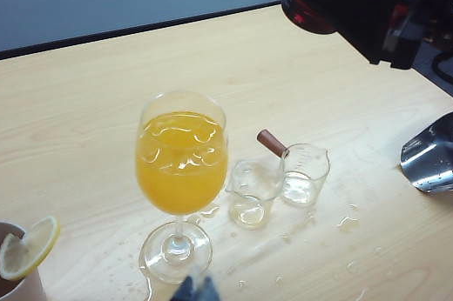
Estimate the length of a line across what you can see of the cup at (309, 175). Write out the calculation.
Physical size ≈ 5.9 cm
Edge pixels: (283, 175), (327, 176)
Size in pixels = √((327 − 283)² + (176 − 175)²) = 44 px
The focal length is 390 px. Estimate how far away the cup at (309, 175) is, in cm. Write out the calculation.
Distance from the camera = focal length × physical size ÷ size in pixels = 390 × 5.9 ÷ 44 = 52.3 cm
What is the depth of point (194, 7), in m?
2.23
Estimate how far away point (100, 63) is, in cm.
65.7
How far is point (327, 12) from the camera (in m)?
0.26
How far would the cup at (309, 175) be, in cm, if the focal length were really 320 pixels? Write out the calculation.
Distance from the camera = focal length × physical size ÷ size in pixels = 320 × 5.9 ÷ 44 = 42.9 cm
